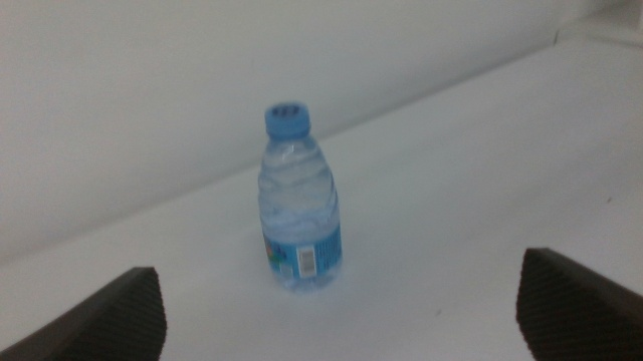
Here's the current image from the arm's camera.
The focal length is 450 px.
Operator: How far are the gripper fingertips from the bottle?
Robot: About 0.222 m.
